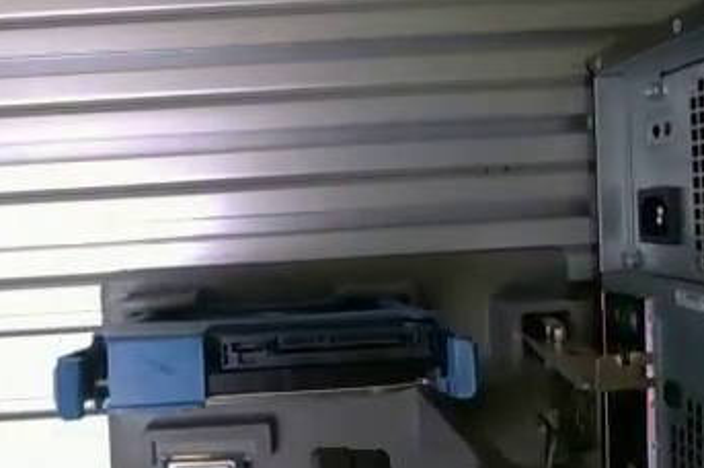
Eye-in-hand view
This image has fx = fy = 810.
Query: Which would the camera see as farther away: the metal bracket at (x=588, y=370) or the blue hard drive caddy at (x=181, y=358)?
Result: metal bracket
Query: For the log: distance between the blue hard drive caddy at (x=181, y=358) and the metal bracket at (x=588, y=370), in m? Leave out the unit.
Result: 0.140
